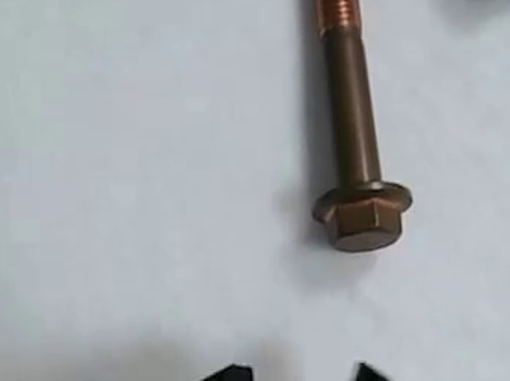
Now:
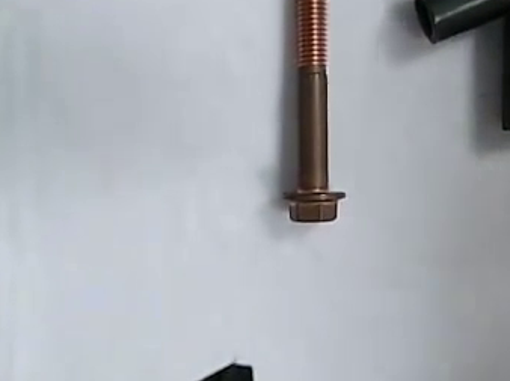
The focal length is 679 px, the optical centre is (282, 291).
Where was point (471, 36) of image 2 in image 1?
out of view
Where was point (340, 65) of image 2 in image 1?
[380, 33]
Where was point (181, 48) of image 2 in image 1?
[163, 35]
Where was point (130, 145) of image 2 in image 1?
[91, 162]
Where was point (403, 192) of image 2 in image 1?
[499, 191]
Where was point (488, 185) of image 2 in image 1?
out of view
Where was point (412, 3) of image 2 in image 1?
out of view
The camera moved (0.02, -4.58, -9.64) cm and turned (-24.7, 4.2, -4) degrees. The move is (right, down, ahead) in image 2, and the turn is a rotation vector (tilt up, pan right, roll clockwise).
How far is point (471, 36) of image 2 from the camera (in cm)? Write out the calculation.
In image 1: out of view, so can't triangulate
Estimated depth ≈ 21.3 cm
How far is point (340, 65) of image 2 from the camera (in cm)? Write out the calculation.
In image 1: (380, 33)
Lens distortion: small
With the camera's turn undone = (380, 33) rotated by (24.7, -4.2, 4) degrees = (388, -384)
Shift in y = -384 - 65 = -449 px
Pixels from centre = -384 - 291 = -675 px
Depth = (focal length × move down - pixels from centre × move ahead) / shift = (679 × (-4.58) - (-675) × (-9.64)) / (-449) = (-3109.82 - 6507) / (-449) = -9616.82 / (-449) = 21.4 cm
